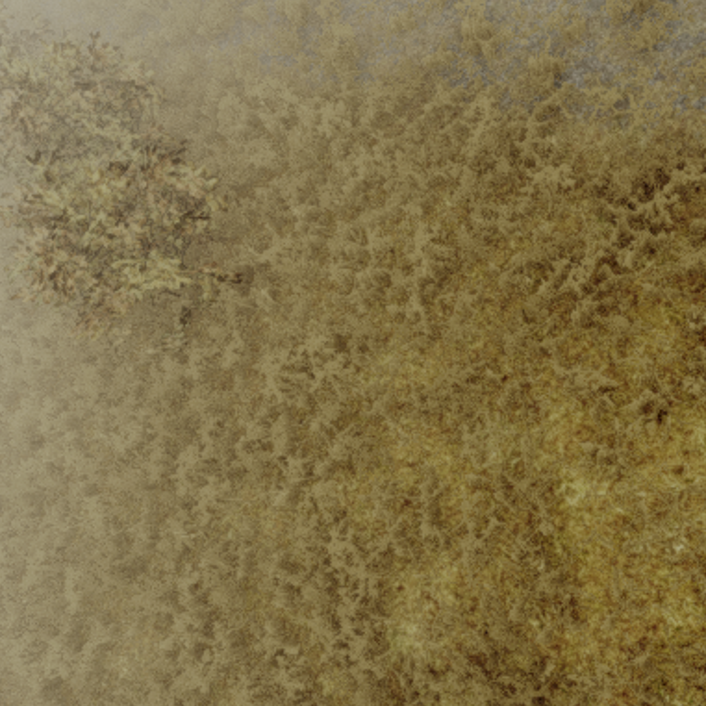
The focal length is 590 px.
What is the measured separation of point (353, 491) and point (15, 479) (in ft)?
18.1

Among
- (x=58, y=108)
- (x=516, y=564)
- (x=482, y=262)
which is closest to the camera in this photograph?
(x=516, y=564)

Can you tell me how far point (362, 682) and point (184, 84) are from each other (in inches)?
365

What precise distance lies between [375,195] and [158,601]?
19.3 feet

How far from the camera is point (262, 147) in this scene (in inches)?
352

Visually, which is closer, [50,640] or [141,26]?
[50,640]

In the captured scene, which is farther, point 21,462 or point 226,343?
point 21,462

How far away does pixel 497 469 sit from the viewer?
6.37 meters

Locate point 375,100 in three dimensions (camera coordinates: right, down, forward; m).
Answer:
(0.34, -3.73, 8.39)

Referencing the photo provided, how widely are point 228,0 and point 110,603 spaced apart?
400 inches

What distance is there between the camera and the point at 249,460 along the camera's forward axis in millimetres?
7414

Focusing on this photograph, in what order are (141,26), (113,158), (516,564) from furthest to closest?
(141,26) → (113,158) → (516,564)

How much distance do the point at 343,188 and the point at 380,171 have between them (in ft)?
1.82

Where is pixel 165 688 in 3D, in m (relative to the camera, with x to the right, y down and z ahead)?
(-2.23, 3.96, 7.55)

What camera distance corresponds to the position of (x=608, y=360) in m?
6.10

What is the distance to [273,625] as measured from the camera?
6.89 meters

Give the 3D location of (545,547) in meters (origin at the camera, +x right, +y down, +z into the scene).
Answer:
(1.90, 1.87, 5.97)

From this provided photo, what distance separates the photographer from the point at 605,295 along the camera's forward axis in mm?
6266

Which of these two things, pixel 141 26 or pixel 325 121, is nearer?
pixel 325 121

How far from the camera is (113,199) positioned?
22.4 feet

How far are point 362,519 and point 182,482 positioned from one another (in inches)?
110

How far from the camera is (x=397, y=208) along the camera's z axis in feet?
25.2

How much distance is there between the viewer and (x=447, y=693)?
6.09 metres
